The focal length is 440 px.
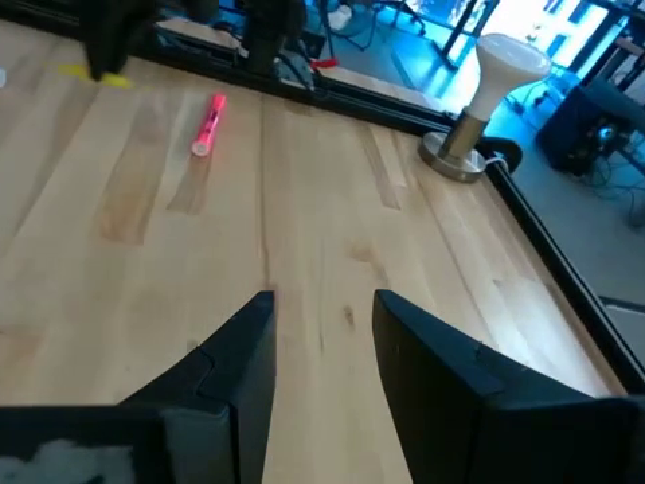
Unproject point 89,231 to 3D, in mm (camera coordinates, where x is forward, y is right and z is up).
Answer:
(323, -179, 8)

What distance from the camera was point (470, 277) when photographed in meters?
0.47

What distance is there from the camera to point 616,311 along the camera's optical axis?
224.6 cm

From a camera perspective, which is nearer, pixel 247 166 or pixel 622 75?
pixel 247 166

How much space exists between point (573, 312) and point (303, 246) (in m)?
0.31

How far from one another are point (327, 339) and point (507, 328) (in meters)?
0.20

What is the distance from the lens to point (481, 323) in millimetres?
419

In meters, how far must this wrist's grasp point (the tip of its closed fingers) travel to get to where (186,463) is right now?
0.07

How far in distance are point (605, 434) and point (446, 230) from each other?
48.8cm

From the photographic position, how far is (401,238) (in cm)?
47.1

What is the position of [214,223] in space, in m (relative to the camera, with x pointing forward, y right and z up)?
(0.381, -0.096, 0.016)

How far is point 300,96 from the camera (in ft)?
2.02

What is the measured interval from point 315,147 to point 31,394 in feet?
1.32

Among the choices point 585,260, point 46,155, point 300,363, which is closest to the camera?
point 300,363

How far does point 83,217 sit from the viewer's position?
0.33 m

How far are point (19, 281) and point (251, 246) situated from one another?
17.5 centimetres

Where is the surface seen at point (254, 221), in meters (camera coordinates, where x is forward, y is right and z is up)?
(0.404, -0.064, 0.019)

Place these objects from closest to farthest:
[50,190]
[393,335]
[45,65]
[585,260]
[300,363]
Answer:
[393,335] → [300,363] → [50,190] → [45,65] → [585,260]

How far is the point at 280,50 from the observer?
59.2cm

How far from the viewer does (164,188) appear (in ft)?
1.28

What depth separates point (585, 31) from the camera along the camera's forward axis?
413.2 cm

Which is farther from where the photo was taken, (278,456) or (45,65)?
(45,65)

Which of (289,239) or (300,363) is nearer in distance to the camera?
(300,363)

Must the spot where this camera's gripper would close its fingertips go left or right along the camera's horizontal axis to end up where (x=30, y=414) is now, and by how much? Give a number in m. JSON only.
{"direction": "left", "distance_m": 0.026}

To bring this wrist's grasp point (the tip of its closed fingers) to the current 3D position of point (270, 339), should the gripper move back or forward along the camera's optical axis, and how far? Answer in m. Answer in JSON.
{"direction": "back", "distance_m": 0.027}

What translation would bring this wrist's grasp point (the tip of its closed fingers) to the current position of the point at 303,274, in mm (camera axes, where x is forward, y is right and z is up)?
(268, -20, -10)

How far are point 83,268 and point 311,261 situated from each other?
185 mm
